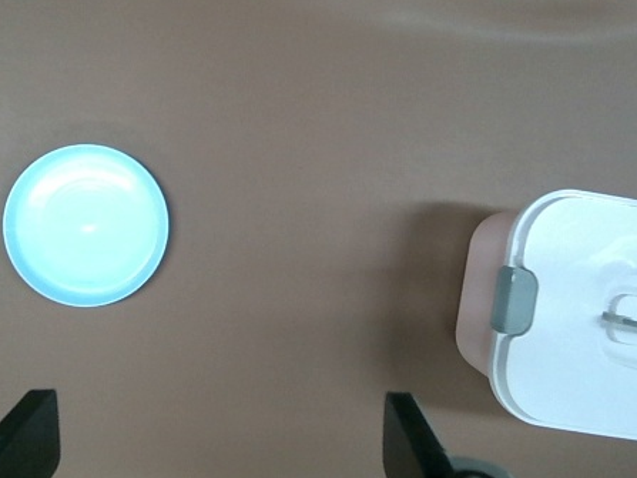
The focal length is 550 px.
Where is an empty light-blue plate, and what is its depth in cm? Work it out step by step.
Location: (86, 224)
Opposite edges: (3, 225), (170, 225)
Size in pixels = 170 - 3 = 167 px
Physical size ~ 18.9 cm
Distance from the camera = focal length * physical size / size in pixels = 550 * 18.9 / 167 = 62.2 cm
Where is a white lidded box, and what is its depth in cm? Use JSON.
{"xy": [592, 296], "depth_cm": 54.2}
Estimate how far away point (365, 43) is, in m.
0.678
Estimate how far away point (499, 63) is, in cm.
69.5
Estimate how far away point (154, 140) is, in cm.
65.5
